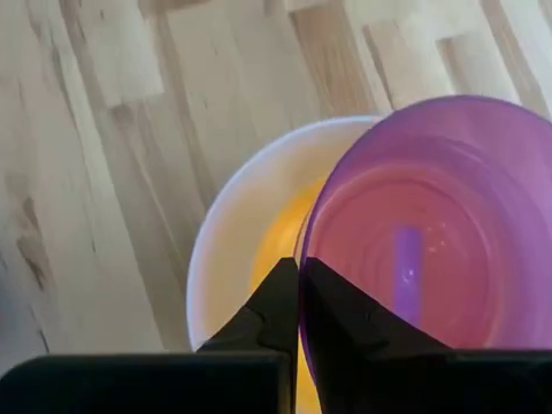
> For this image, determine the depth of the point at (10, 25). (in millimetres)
214 mm
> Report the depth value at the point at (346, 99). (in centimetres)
23.7 cm
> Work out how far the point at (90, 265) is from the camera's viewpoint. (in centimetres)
20.3 cm
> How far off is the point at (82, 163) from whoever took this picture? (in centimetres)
20.9 cm
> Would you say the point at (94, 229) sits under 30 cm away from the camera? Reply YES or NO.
YES
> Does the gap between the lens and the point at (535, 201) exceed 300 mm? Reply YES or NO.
NO
